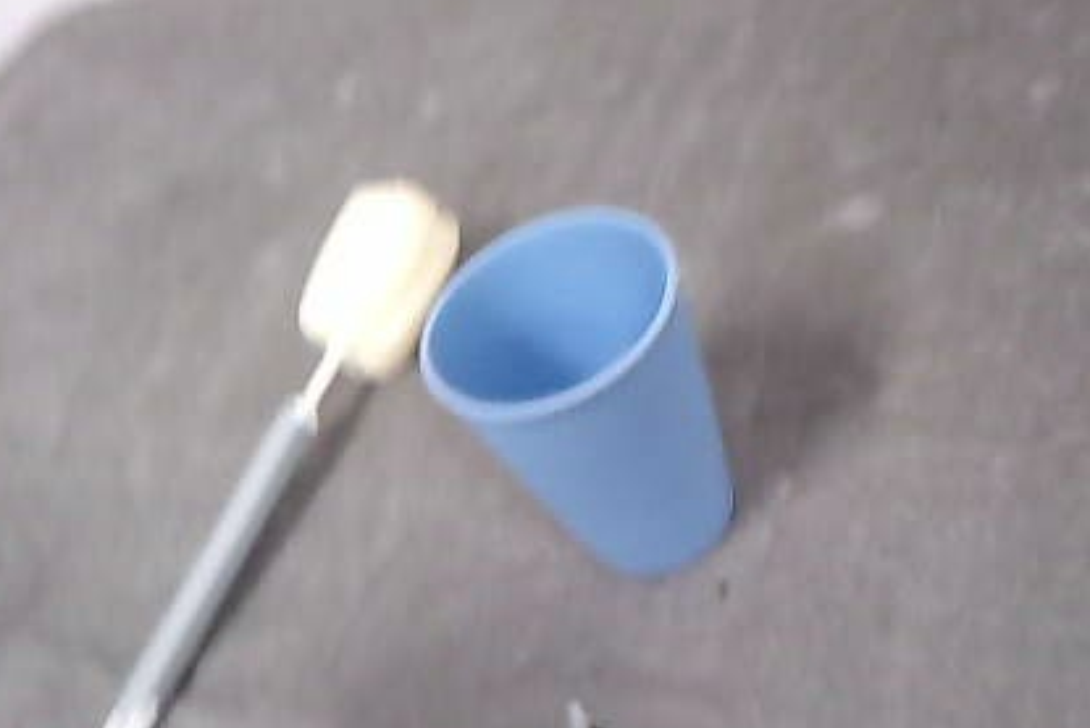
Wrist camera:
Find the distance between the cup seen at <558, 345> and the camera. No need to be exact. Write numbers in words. forty centimetres
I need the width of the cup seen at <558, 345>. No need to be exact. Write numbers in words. seven centimetres
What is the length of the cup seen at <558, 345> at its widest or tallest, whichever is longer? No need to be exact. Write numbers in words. twelve centimetres
